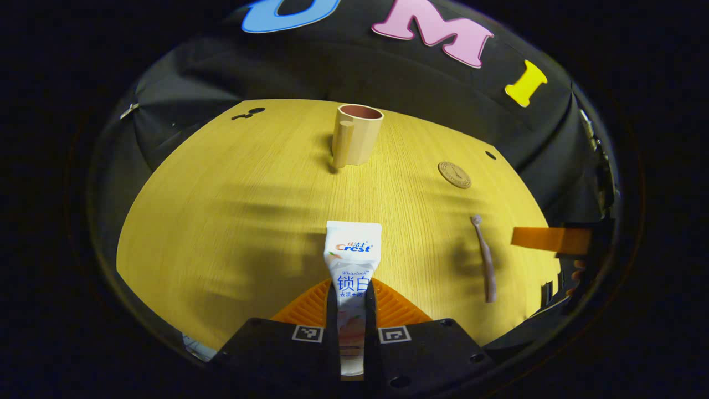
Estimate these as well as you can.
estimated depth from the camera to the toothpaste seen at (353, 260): 128 millimeters.
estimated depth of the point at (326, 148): 324 millimeters.
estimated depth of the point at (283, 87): 435 millimeters.
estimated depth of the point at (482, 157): 478 millimeters.
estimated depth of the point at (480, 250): 240 millimeters.
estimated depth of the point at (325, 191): 254 millimeters.
